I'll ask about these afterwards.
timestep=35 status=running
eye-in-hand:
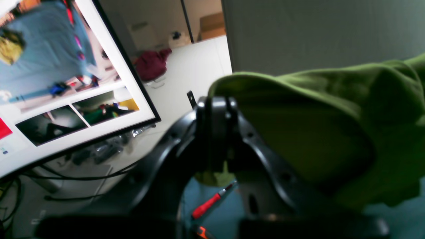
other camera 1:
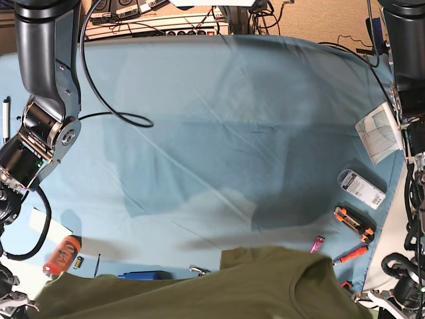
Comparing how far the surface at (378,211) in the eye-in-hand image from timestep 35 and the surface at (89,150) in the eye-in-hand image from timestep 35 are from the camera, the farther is the surface at (89,150) in the eye-in-hand image from timestep 35.
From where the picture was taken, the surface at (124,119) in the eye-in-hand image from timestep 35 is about 40.9 centimeters away.
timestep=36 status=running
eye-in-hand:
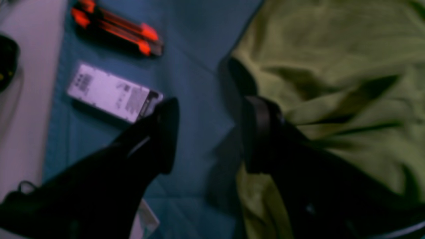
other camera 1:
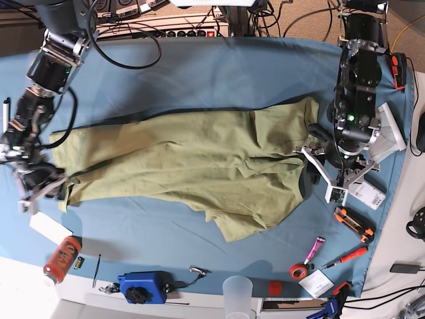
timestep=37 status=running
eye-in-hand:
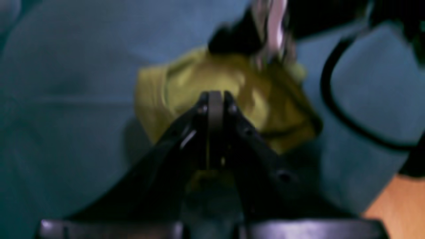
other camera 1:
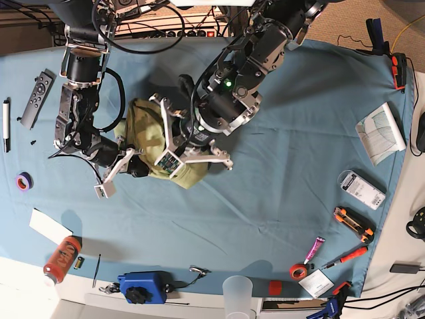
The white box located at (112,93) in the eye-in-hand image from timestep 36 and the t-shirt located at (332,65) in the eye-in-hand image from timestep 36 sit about 26.2 centimeters from each other.
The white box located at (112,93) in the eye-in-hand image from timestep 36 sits 22.4 centimeters from the camera.
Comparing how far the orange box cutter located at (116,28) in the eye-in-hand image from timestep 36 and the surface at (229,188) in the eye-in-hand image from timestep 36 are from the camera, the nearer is the surface at (229,188) in the eye-in-hand image from timestep 36.
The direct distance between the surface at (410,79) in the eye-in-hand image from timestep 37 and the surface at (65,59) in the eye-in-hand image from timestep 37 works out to 49.8 centimeters.
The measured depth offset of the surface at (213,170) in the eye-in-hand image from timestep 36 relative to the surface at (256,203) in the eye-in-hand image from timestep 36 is 3.5 centimeters.
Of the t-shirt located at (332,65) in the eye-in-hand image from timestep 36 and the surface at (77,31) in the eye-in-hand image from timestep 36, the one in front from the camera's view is the t-shirt located at (332,65) in the eye-in-hand image from timestep 36.
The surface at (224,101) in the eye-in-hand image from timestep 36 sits 21.9 centimeters from the camera.
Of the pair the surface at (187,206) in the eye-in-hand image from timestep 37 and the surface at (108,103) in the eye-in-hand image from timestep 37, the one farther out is the surface at (108,103) in the eye-in-hand image from timestep 37.
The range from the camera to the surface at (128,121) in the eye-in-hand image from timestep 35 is 41.2 centimeters.
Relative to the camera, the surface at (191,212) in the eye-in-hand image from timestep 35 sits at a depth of 43.3 centimeters.
